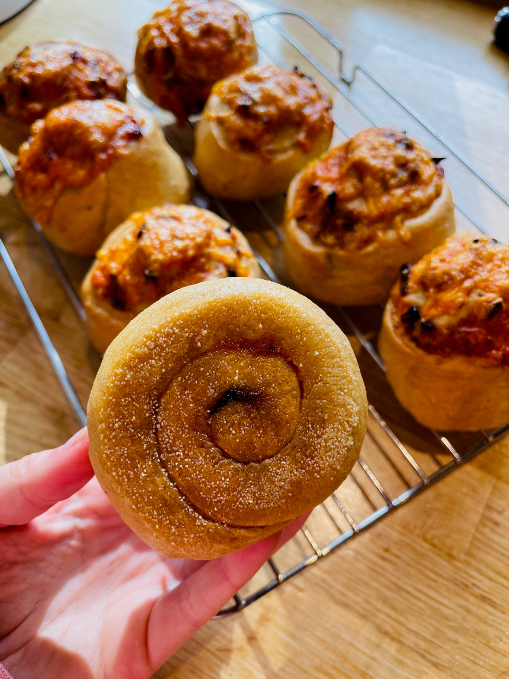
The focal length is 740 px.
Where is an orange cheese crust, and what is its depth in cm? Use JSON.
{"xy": [168, 255], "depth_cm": 29.6}
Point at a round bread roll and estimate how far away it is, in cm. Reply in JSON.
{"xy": [224, 416], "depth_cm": 21.6}
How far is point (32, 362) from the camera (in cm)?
34.2
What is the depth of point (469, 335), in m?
0.28
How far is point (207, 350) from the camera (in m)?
0.22
